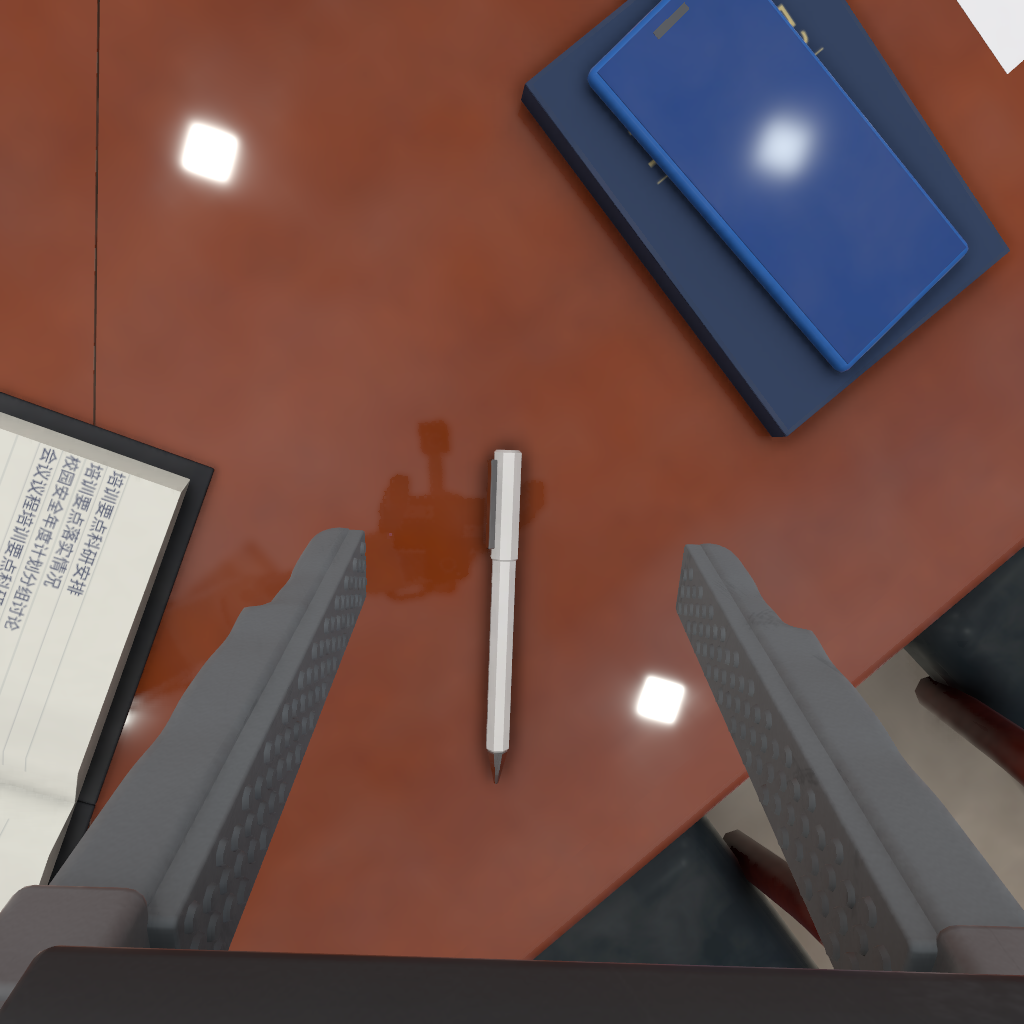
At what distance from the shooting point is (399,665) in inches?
12.06

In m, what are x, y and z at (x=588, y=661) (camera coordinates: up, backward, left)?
(-0.064, -0.315, -0.033)

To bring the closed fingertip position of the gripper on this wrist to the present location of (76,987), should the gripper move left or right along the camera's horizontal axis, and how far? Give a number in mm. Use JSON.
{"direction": "left", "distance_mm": 34}

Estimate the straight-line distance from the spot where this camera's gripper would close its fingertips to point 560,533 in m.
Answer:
0.142

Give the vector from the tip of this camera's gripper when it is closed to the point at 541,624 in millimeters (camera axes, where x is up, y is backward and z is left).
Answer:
(-34, -143, -10)

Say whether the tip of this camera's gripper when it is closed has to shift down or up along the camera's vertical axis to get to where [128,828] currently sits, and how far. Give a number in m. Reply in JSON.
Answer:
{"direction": "down", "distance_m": 0.021}

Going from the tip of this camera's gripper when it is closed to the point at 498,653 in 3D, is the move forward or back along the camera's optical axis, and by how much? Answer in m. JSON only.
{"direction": "forward", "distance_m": 0.133}

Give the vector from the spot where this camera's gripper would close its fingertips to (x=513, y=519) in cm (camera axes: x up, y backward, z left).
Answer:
(1.0, -12.8, 0.2)

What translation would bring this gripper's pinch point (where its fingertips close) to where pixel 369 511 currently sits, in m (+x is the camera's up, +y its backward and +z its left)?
(0.013, -0.132, 0.060)

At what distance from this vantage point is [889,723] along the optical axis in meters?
1.166

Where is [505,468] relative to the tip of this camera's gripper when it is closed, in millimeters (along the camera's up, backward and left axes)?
(30, -125, 5)

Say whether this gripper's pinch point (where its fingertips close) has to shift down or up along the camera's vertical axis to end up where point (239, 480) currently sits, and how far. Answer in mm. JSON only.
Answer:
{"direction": "up", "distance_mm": 26}

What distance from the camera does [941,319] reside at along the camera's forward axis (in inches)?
12.45

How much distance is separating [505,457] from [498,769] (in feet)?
0.426

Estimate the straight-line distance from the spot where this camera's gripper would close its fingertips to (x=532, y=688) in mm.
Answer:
158

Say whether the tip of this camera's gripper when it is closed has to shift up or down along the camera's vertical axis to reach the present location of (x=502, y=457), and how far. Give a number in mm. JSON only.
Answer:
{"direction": "up", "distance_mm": 35}

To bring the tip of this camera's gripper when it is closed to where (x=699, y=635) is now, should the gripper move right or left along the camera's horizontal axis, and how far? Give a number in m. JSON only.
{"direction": "right", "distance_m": 0.035}

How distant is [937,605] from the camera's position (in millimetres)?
329
